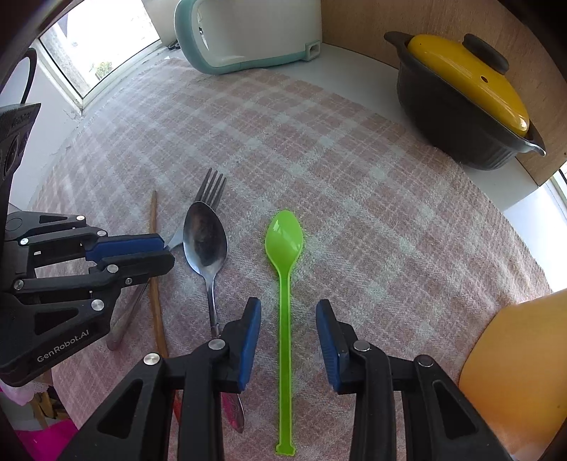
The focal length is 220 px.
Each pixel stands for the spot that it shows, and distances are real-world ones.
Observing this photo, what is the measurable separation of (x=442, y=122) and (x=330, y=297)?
0.565ft

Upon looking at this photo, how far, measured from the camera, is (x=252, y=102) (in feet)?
0.629

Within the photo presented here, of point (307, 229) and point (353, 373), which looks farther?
point (307, 229)

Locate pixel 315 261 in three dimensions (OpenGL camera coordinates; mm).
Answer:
(19, -9, -141)

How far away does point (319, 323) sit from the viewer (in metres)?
0.107

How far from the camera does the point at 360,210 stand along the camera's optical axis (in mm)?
147

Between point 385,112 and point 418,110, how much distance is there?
40mm

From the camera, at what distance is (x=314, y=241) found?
0.473 feet

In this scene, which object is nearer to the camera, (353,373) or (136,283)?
(353,373)

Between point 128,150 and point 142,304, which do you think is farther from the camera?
point 128,150

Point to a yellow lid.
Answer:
[466, 76]

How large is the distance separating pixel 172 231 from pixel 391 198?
17.1 centimetres

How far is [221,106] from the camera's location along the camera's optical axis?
19.6 cm

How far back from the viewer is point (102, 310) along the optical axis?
7.2 cm

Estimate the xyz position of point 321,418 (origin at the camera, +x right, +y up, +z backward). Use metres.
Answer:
(0.024, -0.114, -0.110)

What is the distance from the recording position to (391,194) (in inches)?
5.86

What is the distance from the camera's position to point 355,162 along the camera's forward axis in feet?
0.522

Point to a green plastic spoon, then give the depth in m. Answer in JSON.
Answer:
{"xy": [284, 283], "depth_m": 0.135}

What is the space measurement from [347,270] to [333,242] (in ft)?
0.069
